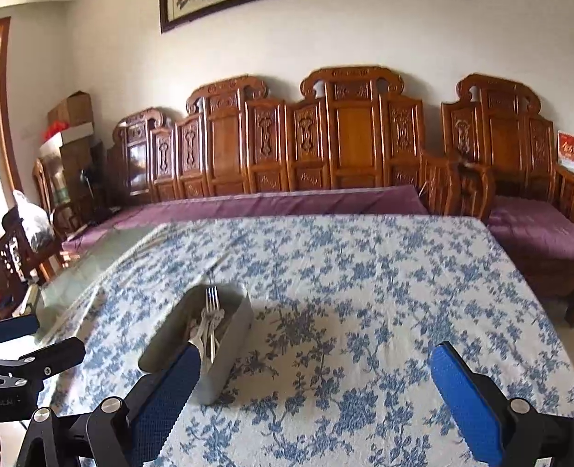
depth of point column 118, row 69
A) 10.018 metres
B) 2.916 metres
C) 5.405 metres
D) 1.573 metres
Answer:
D
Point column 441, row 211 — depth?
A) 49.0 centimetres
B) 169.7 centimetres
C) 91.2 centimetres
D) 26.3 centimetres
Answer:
C
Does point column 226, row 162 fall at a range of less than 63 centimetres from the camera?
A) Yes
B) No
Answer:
B
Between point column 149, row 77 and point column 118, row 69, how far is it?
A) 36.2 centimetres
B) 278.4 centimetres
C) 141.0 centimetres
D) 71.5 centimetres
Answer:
A
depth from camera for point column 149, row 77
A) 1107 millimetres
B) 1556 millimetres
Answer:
B
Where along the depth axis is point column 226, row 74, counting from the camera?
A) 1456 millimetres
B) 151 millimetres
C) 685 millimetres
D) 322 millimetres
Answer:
A
